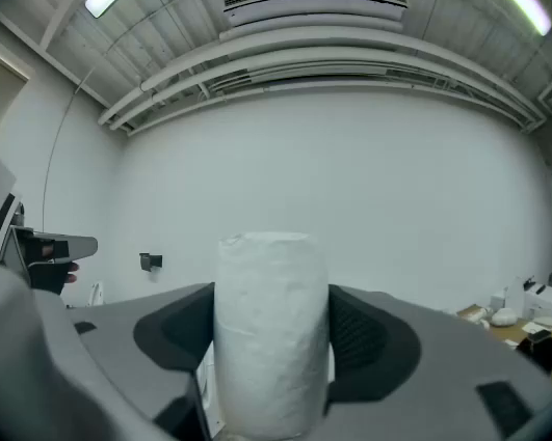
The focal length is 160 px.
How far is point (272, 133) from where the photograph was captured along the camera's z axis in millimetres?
1066

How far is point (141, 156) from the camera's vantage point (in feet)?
4.381

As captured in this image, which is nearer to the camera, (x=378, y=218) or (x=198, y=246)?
(x=378, y=218)

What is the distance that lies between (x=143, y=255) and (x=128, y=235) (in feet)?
1.521

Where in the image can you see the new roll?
(270, 367)

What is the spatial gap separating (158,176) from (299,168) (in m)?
1.280

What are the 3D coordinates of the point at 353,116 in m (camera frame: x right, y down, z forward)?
(0.596, -0.770, 0.970)

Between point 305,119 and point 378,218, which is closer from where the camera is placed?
point 378,218

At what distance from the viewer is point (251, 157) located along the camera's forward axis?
3.490ft

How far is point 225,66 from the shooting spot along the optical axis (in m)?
0.852

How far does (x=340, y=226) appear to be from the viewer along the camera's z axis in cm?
87.6

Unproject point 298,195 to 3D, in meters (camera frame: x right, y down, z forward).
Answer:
(0.142, -0.153, 0.952)

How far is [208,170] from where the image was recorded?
1115 mm

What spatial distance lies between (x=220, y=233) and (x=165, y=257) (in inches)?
21.20

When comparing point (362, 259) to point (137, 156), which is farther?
point (137, 156)

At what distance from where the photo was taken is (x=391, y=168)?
87.0cm

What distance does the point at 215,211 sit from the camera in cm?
104.6

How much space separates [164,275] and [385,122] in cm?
205.5
